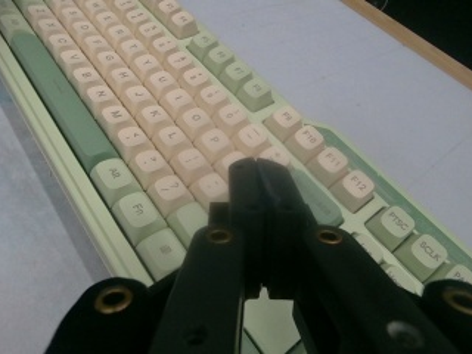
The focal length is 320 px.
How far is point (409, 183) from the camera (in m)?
0.235
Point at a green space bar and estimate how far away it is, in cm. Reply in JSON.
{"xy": [90, 143], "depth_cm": 16.3}
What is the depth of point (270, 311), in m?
0.134
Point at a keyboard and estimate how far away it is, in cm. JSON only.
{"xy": [148, 106], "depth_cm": 18.8}
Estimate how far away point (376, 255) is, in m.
0.148
